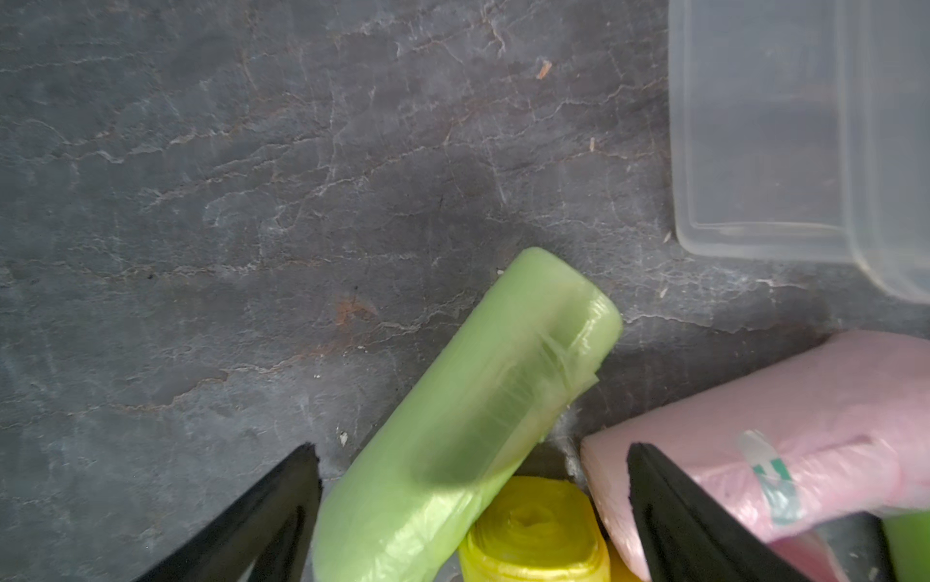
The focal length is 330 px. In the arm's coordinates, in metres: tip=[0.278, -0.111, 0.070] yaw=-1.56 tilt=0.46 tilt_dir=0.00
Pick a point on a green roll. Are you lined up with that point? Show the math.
Green roll: pixel (521, 358)
Going straight down, the gripper lands at: (469, 436)
Error right in the image ≈ 0.017 m
Error up in the image ≈ 0.026 m
Image right, in the arm's axes = (cos(yaw), sin(yaw)) = (cos(-1.56), sin(-1.56)) = (0.011, -1.000)
Image up, in the arm's axes = (-sin(yaw), cos(yaw)) = (1.000, 0.011)
Move = error right × image right + error up × image up = 0.017 × (0.011, -1.000) + 0.026 × (1.000, 0.011) = (0.026, -0.017) m
Goal = tip + move = (0.278, -0.111) + (0.026, -0.017) = (0.304, -0.128) m
Length of the move = √(0.026² + (-0.017)²) = 0.031 m
Lined up (within 0.02 m)? 0.031 ≥ 0.02, so no
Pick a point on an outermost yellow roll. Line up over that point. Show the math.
Outermost yellow roll: pixel (534, 538)
Going straight down, the gripper lands at: (469, 436)
Error right in the image ≈ 0.025 m
Error up in the image ≈ -0.040 m
Image right, in the arm's axes = (cos(yaw), sin(yaw)) = (cos(-1.56), sin(-1.56)) = (0.011, -1.000)
Image up, in the arm's axes = (-sin(yaw), cos(yaw)) = (1.000, 0.011)
Move = error right × image right + error up × image up = 0.025 × (0.011, -1.000) + (-0.040) × (1.000, 0.011) = (-0.040, -0.025) m
Goal = tip + move = (0.278, -0.111) + (-0.040, -0.025) = (0.238, -0.136) m
Length of the move = √((-0.040)² + (-0.025)²) = 0.047 m
Already lined up (within 0.02 m)? 0.047 ≥ 0.02, so no
